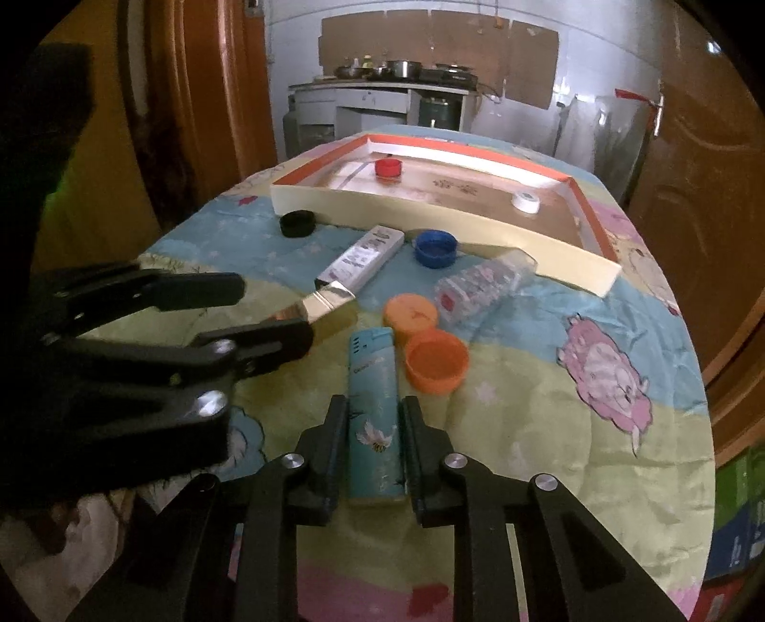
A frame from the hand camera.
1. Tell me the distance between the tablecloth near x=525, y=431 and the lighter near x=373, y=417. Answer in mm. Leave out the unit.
72
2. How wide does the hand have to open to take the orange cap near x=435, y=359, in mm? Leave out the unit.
32
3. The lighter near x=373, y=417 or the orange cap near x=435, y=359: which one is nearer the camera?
lighter
